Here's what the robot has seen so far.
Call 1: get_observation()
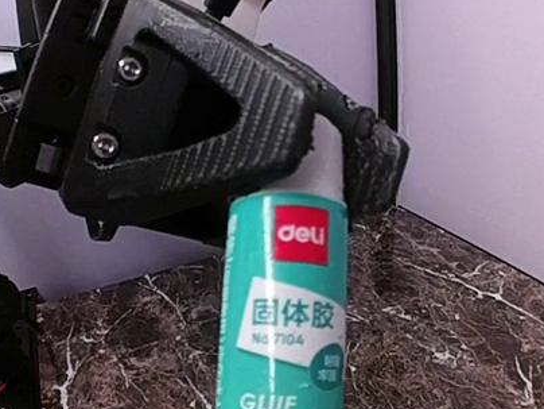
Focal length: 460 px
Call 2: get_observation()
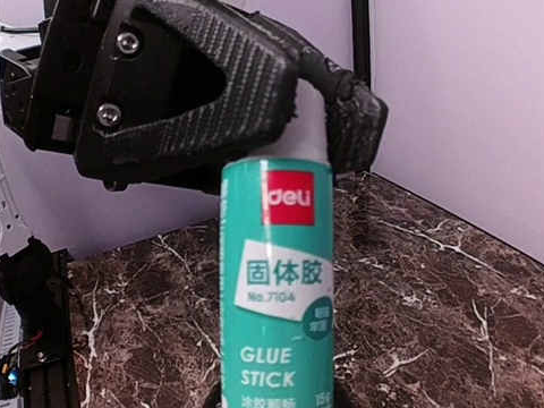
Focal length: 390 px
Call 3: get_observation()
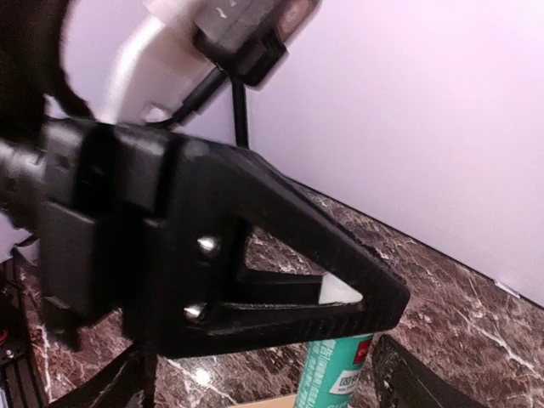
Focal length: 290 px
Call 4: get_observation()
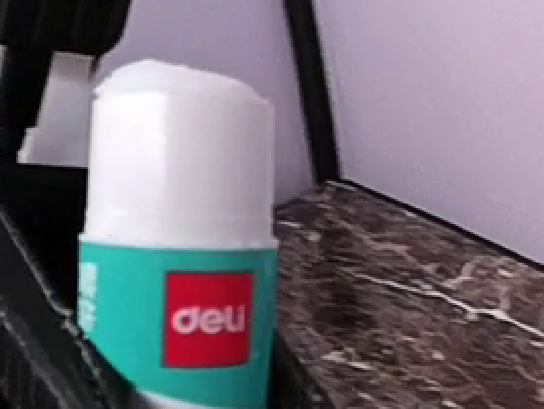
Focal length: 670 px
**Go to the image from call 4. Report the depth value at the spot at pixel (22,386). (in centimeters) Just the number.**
6.9

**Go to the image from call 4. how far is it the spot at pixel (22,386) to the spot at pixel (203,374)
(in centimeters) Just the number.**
2.1

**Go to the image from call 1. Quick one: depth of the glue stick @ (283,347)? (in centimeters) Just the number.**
7.1

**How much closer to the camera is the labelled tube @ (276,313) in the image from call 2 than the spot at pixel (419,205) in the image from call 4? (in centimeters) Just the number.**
79.2

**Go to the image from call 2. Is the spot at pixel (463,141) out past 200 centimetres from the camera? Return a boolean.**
false

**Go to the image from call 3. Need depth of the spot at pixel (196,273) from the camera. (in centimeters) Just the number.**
7.4

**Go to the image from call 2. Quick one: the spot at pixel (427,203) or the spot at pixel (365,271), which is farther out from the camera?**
spot at pixel (427,203)

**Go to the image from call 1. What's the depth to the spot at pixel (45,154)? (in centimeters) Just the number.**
13.1

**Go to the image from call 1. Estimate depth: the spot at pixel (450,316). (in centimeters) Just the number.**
58.2

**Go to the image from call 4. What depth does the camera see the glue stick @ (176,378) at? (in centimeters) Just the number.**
6.7

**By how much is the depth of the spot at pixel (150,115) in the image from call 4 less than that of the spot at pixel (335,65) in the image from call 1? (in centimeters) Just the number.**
78.0

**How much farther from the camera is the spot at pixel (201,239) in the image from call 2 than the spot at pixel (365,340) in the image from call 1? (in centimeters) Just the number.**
15.4

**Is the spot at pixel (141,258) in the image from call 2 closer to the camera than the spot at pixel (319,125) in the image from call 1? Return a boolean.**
false

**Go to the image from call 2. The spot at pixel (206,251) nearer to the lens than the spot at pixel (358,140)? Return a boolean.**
false

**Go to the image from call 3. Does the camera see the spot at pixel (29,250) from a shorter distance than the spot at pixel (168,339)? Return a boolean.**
false

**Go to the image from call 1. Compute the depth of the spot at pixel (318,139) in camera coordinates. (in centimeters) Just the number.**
8.3

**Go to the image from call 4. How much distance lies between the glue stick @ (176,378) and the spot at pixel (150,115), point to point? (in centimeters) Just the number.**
2.7

